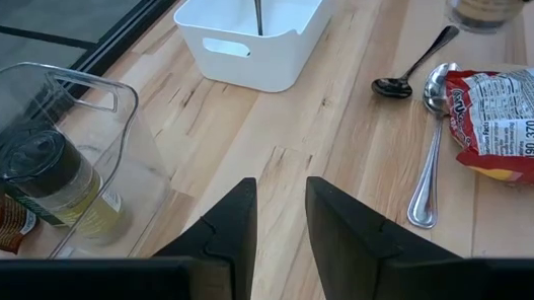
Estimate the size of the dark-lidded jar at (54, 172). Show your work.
True size ≈ 9.9 cm
Edge pixels: (13, 143), (120, 219)
Apparent size = √((120 - 13)² + (219 - 143)²) = 131 px
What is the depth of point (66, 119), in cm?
39.7
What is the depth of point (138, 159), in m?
0.346
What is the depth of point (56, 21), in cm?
248.4
